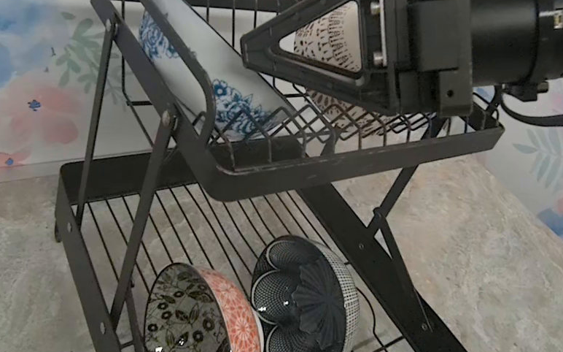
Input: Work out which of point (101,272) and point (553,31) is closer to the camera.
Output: point (553,31)
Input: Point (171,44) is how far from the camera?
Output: around 10.2 inches
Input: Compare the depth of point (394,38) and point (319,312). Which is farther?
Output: point (319,312)
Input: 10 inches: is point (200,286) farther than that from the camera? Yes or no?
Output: yes
